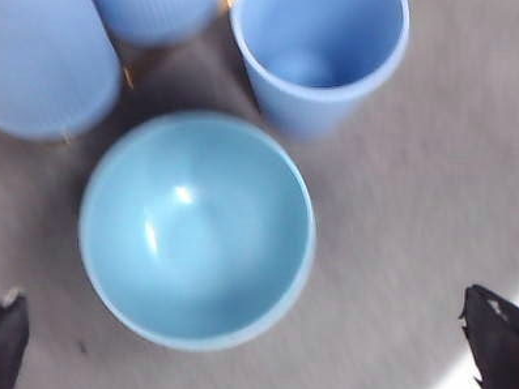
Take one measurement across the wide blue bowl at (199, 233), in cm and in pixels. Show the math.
Actual size ≈ 12.0 cm
Opposite edges: (80, 231), (314, 231)
Size in pixels = 314 − 80 = 234 px
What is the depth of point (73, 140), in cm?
38.5
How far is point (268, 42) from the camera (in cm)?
36.3
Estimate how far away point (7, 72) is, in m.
0.288
